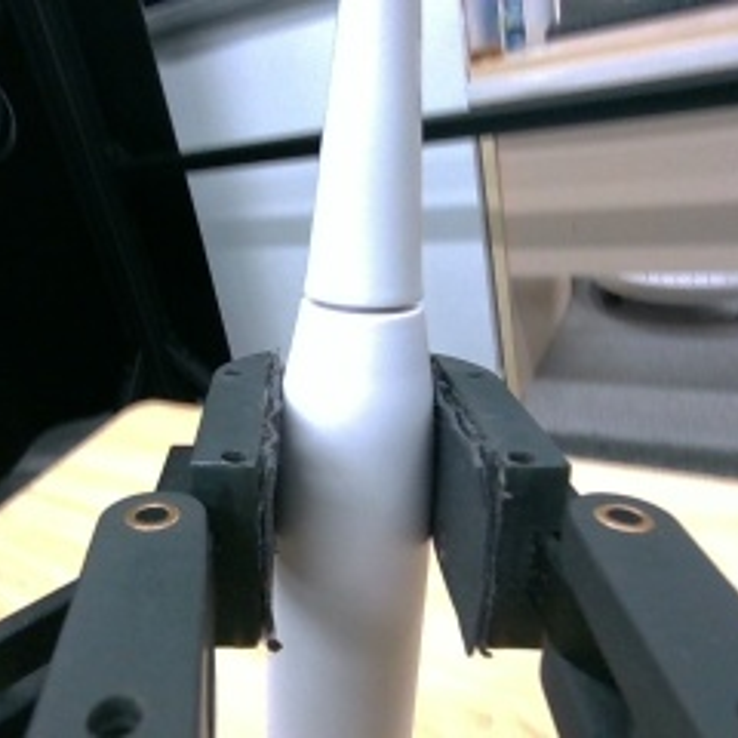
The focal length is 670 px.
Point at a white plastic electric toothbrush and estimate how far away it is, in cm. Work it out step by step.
Location: (355, 435)
Opposite edges: (287, 366), (429, 372)
Apparent size = √((429 − 287)² + (372 − 366)²) = 142 px
True size ≈ 1.9 cm
Distance = focal length × true size ÷ apparent size = 670 × 1.9 ÷ 142 = 9.0 cm
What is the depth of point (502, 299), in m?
1.332
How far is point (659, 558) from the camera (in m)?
0.063
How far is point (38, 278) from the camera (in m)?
1.276
